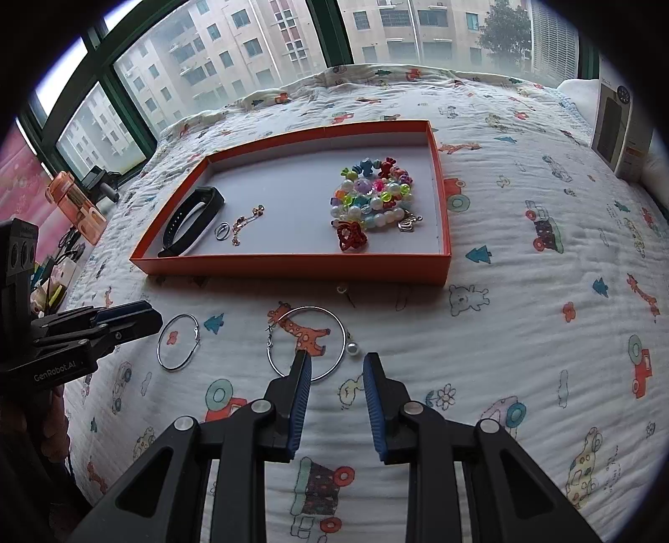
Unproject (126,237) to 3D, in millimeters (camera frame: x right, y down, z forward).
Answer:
(-347, -85, 315)

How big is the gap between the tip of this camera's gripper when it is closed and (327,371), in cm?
1.4

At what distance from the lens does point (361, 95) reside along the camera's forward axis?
351 millimetres

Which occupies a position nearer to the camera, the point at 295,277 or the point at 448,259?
the point at 448,259

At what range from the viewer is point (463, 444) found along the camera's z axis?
61mm

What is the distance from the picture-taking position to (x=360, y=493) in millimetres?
96

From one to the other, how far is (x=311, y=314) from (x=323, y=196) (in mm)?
114

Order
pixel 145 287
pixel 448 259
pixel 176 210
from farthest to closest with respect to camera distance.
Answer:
pixel 176 210, pixel 145 287, pixel 448 259

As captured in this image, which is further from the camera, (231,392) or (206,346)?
(206,346)

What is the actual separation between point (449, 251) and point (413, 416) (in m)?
0.086

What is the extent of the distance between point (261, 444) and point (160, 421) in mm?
140

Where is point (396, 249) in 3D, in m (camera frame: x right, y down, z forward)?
(0.041, -0.027, 0.169)

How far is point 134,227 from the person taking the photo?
32.3 cm

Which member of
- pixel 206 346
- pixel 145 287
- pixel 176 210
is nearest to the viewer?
pixel 206 346

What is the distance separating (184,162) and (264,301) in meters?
0.422

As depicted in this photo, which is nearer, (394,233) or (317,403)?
(317,403)

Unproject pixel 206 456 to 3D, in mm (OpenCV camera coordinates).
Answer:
(-40, 52, 60)

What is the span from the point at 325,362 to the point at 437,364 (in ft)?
0.202

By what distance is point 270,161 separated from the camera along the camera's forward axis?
0.285 m

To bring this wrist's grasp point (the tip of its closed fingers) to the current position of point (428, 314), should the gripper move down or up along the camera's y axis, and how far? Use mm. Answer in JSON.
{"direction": "up", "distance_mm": 22}

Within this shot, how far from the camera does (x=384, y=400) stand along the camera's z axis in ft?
0.273

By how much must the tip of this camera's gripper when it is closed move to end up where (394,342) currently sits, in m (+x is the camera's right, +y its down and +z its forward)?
(0.031, -0.007, 0.008)

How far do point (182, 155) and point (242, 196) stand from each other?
34.2cm

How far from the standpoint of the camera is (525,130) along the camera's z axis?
22.3cm

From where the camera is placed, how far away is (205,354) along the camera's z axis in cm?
16.1

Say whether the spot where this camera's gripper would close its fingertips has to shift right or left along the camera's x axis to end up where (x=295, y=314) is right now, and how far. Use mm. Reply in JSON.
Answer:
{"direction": "left", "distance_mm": 27}

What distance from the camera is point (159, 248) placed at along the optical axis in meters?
0.249
